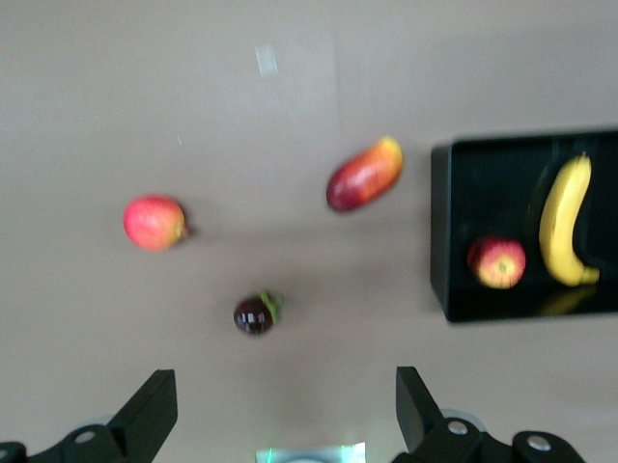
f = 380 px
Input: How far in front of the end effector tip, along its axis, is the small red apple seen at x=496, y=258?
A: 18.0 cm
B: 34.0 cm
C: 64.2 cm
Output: B: 34.0 cm
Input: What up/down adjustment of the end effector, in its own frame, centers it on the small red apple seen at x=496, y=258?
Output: 0.2 cm up
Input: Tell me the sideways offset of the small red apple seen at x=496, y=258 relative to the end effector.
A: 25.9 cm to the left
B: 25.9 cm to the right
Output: B: 25.9 cm to the right
